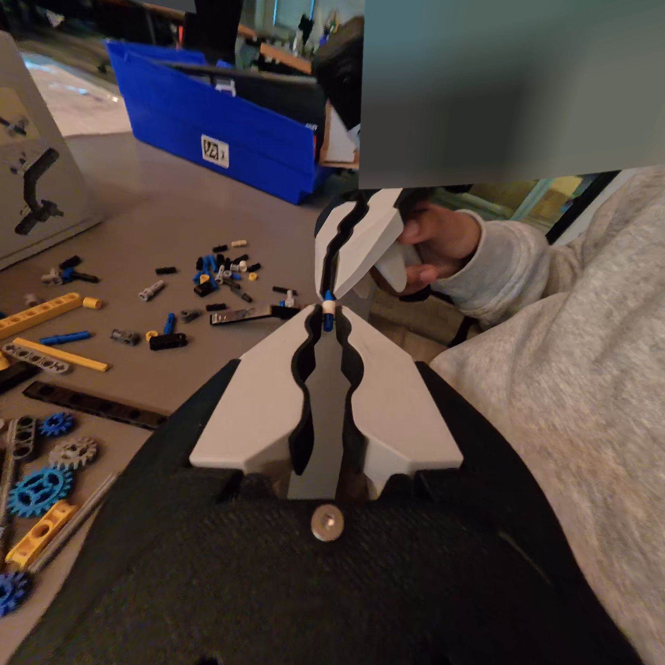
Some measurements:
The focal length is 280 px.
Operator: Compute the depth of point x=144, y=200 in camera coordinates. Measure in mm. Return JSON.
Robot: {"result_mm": 319}
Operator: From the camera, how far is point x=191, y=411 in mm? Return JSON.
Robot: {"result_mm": 76}
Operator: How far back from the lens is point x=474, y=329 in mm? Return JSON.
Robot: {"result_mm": 376}
